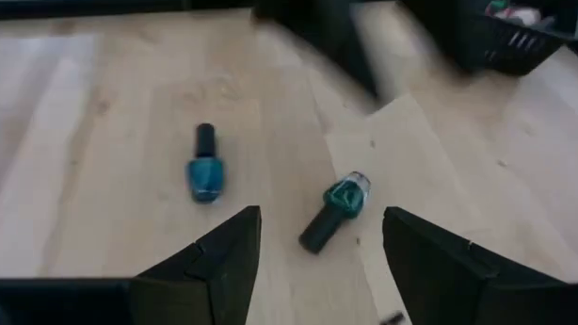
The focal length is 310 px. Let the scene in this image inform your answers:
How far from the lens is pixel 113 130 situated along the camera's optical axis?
24.7cm

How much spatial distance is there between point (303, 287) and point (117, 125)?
0.645 ft

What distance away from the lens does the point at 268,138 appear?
24.6 cm

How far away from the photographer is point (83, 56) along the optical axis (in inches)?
12.01

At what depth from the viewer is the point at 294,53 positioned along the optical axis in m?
0.314

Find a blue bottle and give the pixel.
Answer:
(204,174)

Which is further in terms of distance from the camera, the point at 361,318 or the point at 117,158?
the point at 117,158

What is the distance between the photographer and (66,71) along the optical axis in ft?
0.953

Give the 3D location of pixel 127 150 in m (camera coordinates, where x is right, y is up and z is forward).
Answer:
(-0.125, 0.009, 0.235)

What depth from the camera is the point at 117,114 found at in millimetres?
258

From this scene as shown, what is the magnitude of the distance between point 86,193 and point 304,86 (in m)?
0.196

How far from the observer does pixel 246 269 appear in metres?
0.084

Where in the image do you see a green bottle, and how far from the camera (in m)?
(335,210), 0.194 m

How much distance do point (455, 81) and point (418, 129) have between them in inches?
3.28

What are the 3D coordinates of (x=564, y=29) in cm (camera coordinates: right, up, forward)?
(25.6, 12.3, 27.9)

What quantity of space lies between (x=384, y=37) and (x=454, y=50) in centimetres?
20.1

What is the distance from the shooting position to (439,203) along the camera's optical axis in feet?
0.701

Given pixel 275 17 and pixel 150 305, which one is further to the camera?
pixel 275 17

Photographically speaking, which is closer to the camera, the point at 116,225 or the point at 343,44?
the point at 343,44
